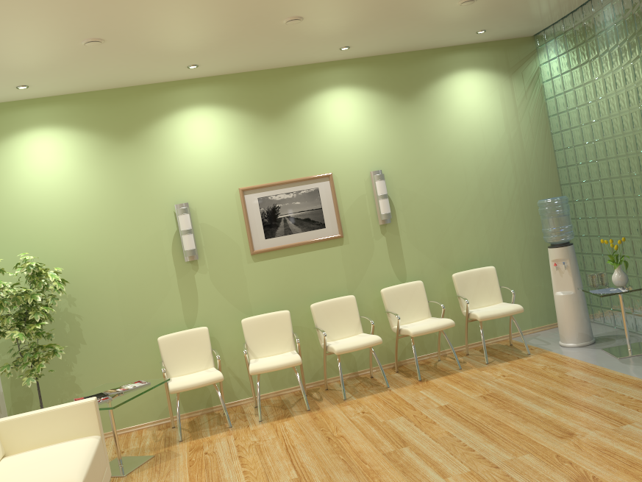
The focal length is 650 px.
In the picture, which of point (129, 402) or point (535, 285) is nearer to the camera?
point (129, 402)

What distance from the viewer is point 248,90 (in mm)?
6724

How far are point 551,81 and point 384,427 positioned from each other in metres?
4.37

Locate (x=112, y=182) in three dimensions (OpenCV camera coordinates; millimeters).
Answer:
(-2050, -579, 6450)

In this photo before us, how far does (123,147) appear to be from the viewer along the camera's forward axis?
647cm

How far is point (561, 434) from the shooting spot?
4.44 metres

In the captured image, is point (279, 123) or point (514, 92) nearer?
point (279, 123)

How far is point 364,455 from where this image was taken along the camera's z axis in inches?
187

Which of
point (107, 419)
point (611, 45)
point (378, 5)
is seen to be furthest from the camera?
point (107, 419)

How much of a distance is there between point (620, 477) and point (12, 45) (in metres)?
4.87

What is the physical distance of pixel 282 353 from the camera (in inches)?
256

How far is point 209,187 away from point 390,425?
2981 millimetres

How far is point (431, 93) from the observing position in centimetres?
715

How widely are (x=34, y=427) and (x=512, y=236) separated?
515cm

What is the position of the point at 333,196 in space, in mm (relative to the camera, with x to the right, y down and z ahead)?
(133, -476, 6896)

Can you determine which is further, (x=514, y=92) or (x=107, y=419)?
(x=514, y=92)

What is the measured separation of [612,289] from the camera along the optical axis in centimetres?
590

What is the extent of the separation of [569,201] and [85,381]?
18.0 ft

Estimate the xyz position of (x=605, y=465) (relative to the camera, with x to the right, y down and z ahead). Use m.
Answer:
(1.69, 1.33, 3.87)

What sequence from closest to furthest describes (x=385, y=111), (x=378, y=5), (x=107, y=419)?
(x=378, y=5)
(x=107, y=419)
(x=385, y=111)

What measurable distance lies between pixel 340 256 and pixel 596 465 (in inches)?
140

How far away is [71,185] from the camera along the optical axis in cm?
637

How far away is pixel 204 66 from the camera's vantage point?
6.22m
